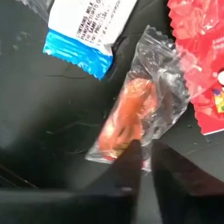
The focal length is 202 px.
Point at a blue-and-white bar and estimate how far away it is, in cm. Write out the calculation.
Location: (85, 28)
Opposite edges: (50, 12), (116, 39)
Apparent span = sqrt((116 - 50)^2 + (39 - 12)^2) = 71 px
True span: about 3.0 cm
Depth = focal length * true span / apparent span = 202 * 3.0 / 71 = 8.5 cm
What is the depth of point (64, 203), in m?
0.034
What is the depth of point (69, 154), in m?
0.124
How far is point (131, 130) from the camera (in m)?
0.104
